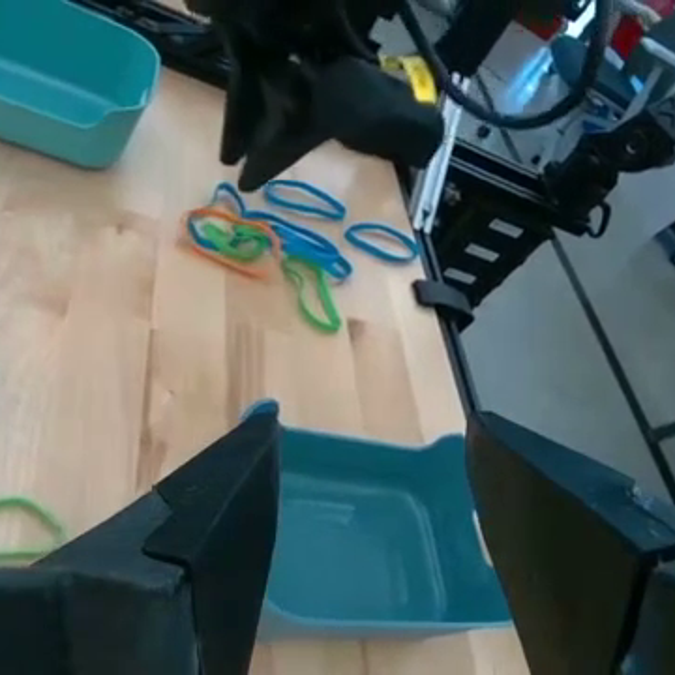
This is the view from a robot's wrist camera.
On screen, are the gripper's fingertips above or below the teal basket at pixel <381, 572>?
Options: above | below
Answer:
above
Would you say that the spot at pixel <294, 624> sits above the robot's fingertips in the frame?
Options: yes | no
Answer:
no
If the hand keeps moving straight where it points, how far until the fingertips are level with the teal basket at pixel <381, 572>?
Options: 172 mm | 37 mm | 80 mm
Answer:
172 mm
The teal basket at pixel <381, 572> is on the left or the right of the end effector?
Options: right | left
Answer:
right
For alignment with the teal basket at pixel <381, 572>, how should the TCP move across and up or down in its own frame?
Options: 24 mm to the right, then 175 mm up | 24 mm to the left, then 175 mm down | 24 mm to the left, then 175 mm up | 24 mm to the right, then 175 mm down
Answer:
24 mm to the right, then 175 mm down
